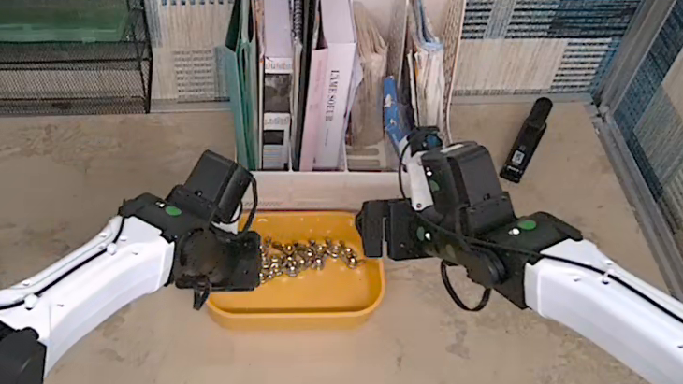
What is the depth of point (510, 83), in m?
1.25
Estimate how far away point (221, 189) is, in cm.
72.6
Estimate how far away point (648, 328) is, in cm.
51.6
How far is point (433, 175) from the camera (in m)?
0.70
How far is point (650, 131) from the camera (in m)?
1.16
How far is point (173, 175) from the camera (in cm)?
114.0
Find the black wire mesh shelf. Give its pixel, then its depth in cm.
(31, 31), 95.5 cm
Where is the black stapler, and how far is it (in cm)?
(531, 131), 113.3 cm
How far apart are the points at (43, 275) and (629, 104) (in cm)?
107.5
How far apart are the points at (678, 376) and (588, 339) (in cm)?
8.5
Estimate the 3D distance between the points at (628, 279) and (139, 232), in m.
0.40
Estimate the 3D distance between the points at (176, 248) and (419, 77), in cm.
48.7
